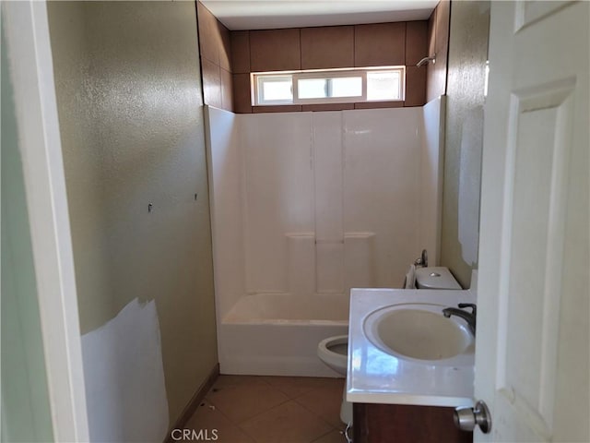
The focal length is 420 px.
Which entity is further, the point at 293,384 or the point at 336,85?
the point at 336,85

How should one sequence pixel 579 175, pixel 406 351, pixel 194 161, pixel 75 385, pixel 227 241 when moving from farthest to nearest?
pixel 227 241, pixel 194 161, pixel 406 351, pixel 75 385, pixel 579 175

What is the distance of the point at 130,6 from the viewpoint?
1.78 m

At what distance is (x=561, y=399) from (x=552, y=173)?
1.09 feet

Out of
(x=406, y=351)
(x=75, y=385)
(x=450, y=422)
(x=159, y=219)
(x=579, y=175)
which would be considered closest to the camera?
(x=579, y=175)

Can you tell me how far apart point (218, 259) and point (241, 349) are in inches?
24.7

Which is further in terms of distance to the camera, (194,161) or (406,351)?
(194,161)

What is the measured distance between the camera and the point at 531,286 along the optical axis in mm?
691

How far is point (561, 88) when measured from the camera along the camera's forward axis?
1.95 feet

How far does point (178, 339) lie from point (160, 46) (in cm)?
150

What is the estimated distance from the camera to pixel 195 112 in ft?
8.25

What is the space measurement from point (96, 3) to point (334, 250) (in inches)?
93.4

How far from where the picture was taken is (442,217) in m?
2.52

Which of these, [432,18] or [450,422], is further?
[432,18]

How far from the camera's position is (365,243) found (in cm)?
333

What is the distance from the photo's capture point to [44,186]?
30.6 inches

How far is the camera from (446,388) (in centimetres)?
113

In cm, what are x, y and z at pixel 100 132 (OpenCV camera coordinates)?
(-72, -33, 153)

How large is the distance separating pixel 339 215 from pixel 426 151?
819mm

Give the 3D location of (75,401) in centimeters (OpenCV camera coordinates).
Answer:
(-45, 37, 86)

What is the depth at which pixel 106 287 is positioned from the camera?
1.57 meters

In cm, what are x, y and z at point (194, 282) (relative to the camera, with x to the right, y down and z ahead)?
(-59, 36, 246)

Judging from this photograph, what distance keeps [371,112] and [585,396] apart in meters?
2.84
